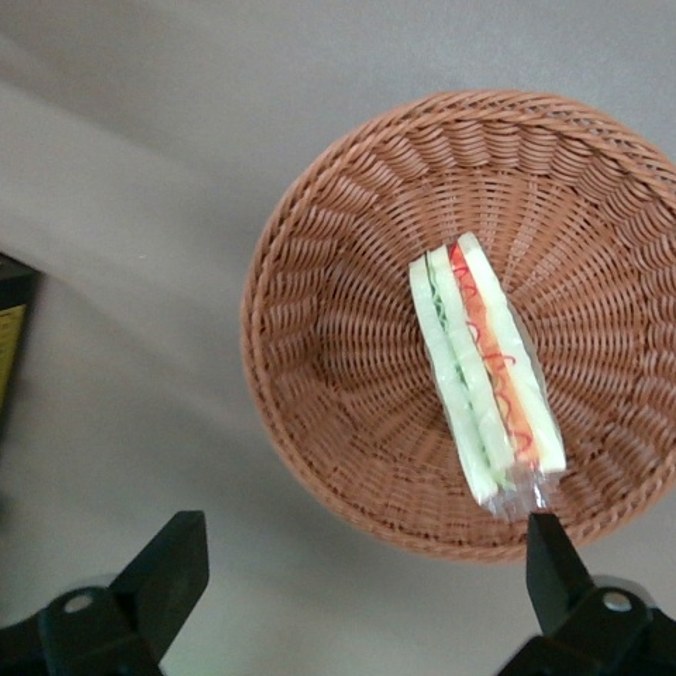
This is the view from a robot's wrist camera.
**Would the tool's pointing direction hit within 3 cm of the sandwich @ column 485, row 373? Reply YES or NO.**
NO

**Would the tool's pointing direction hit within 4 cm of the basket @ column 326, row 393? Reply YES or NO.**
NO

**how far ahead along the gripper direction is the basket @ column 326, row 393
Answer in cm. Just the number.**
22

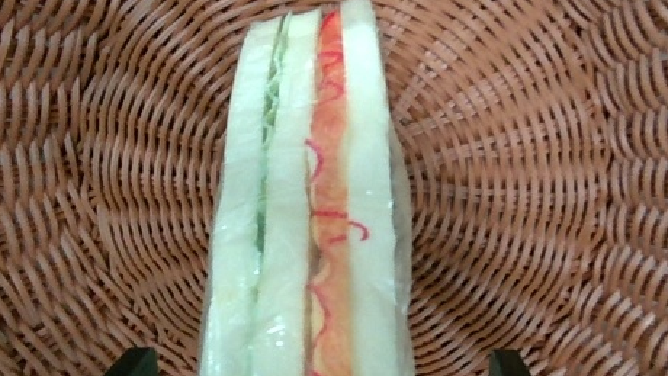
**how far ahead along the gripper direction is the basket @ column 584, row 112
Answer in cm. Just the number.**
6

